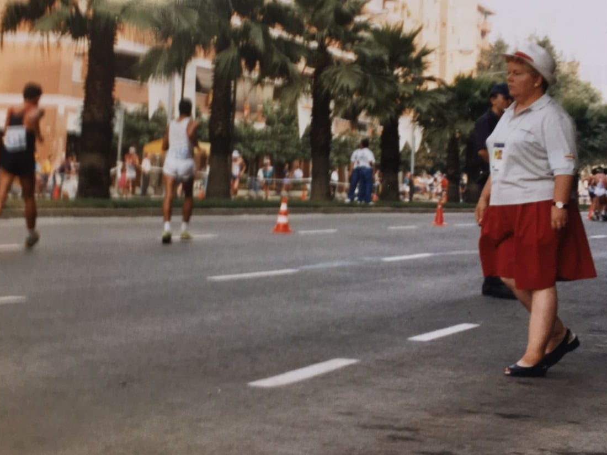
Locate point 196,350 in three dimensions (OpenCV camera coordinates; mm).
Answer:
(-581, 670, 7599)

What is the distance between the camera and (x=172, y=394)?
242 inches

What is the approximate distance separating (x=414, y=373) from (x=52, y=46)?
5883cm

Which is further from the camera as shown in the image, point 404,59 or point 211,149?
point 404,59

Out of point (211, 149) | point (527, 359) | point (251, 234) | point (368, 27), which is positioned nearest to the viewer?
point (527, 359)

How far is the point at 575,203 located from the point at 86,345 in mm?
2722

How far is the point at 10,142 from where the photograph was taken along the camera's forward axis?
14.7 meters

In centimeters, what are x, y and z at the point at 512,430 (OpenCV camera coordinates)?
(84, 81, 560)

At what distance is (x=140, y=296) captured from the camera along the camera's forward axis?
1031 centimetres

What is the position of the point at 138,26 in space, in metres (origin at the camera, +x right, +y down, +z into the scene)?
(-3.28, -3.98, 27.68)

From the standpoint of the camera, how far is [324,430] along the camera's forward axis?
542 cm

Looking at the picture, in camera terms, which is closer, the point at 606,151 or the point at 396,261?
the point at 396,261

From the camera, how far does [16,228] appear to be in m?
18.8

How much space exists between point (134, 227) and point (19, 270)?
27.5 ft

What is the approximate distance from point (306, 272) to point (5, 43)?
1880 inches

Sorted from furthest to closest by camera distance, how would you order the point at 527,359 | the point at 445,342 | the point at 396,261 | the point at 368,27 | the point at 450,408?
the point at 368,27, the point at 396,261, the point at 445,342, the point at 527,359, the point at 450,408

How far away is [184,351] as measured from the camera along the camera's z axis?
754cm

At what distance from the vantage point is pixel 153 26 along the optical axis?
2815 cm

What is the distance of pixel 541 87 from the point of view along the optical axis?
7.27m

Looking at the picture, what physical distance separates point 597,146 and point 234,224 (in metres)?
54.9

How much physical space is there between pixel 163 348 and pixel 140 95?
58.8 m

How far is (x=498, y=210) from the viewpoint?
730 cm

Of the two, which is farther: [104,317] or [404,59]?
[404,59]
